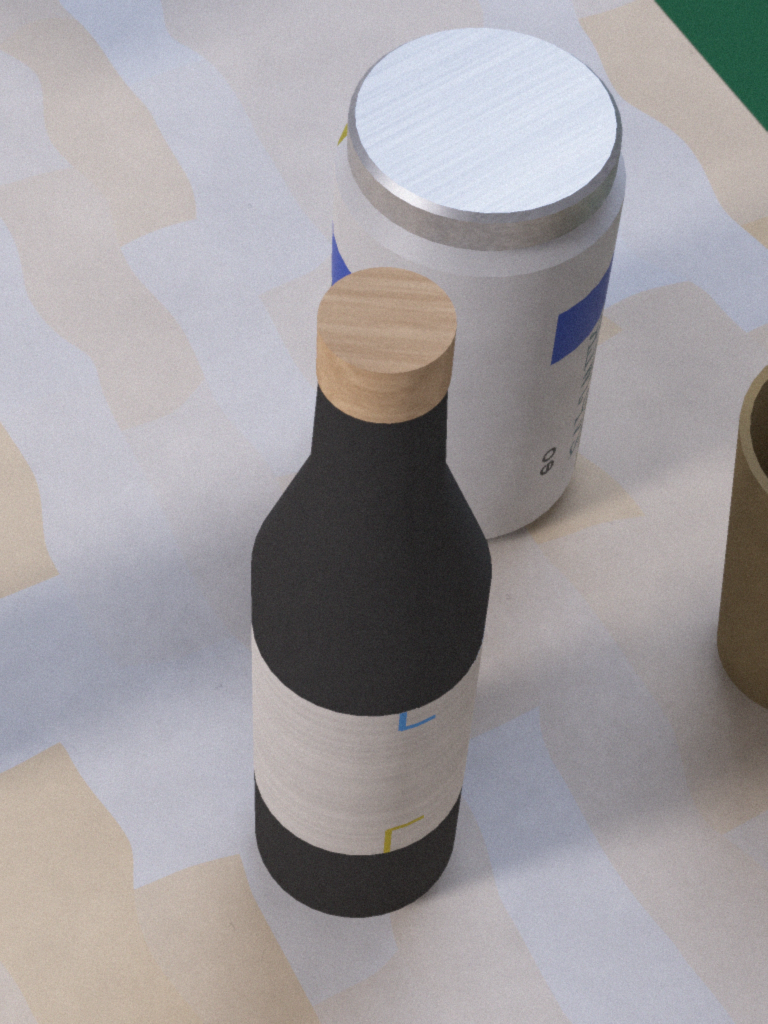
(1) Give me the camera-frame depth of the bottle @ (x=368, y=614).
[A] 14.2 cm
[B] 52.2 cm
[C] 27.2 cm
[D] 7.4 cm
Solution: [B] 52.2 cm
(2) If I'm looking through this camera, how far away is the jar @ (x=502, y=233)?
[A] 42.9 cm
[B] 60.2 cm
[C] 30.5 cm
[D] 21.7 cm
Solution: [B] 60.2 cm
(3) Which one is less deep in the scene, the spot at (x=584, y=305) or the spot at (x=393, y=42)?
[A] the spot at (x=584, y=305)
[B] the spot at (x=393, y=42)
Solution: [A] the spot at (x=584, y=305)
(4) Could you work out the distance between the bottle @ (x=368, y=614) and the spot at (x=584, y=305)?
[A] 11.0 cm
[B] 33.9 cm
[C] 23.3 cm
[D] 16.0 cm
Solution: [D] 16.0 cm
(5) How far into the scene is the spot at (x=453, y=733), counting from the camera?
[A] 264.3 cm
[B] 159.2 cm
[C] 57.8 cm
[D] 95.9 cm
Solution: [C] 57.8 cm
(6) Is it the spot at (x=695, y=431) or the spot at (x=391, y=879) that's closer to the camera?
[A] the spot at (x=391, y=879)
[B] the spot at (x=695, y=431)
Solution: [A] the spot at (x=391, y=879)
